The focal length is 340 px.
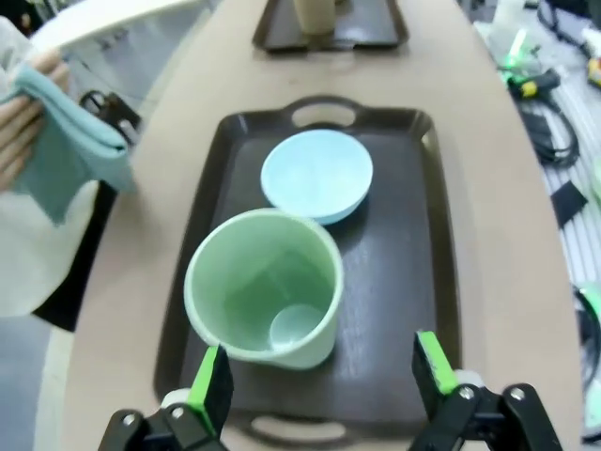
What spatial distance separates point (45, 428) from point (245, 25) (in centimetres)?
177.0

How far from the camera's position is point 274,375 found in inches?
11.92

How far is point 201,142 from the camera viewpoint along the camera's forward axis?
46.0cm

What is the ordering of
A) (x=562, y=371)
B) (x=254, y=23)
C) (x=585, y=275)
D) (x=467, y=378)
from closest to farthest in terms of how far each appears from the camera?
(x=467, y=378)
(x=562, y=371)
(x=585, y=275)
(x=254, y=23)

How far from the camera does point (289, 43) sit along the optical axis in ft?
1.827

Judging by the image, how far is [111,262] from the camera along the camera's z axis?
15.14 inches

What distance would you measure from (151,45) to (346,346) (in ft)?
10.485

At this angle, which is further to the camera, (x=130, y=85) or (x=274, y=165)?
(x=130, y=85)

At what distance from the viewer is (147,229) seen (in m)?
0.400

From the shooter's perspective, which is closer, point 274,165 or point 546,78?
point 274,165

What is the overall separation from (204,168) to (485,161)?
362 mm

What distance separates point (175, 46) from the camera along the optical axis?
2.384m

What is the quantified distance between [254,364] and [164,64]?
2702 mm

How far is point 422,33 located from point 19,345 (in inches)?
74.77

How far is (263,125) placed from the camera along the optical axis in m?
0.450

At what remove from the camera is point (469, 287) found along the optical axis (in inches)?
12.81

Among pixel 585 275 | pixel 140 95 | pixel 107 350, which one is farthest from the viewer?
pixel 140 95

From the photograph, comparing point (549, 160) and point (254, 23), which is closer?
point (549, 160)

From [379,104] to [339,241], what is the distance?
23.5 centimetres

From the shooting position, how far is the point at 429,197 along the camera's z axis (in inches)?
14.59

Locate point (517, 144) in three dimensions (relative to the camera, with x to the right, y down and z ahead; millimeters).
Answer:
(302, -144, 405)

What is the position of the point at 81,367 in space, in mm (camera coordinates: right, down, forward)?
(-268, 146, 324)

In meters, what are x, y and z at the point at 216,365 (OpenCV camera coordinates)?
(-0.035, 0.047, 0.122)
